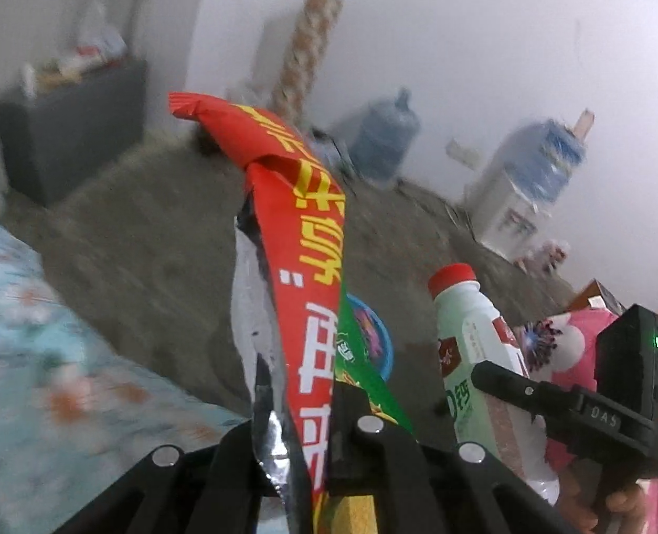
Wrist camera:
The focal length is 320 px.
Question: How far into the scene is the point at (x=446, y=425), counting from the camera?
A) 0.51 m
B) 1.17 m
C) 0.77 m
D) 0.33 m
Answer: C) 0.77 m

Question: What's the depth to the point at (x=248, y=150)?
A) 0.15 m
B) 0.08 m
Answer: B) 0.08 m

Question: Find which of the point at (x=151, y=63) and the point at (x=150, y=135) lies farther from the camera.
A) the point at (x=151, y=63)
B) the point at (x=150, y=135)
Answer: B) the point at (x=150, y=135)

Question: What is the depth value of the point at (x=361, y=104)?
A) 4.51 m
B) 2.55 m
C) 1.44 m
Answer: C) 1.44 m

